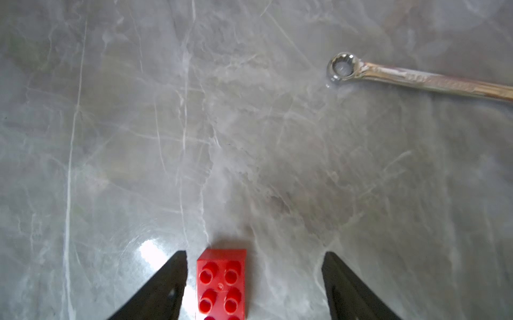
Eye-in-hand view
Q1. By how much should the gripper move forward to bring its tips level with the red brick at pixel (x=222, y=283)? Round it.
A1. 1 cm

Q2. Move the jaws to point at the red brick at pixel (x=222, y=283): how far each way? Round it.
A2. 2 cm to the left, 4 cm down

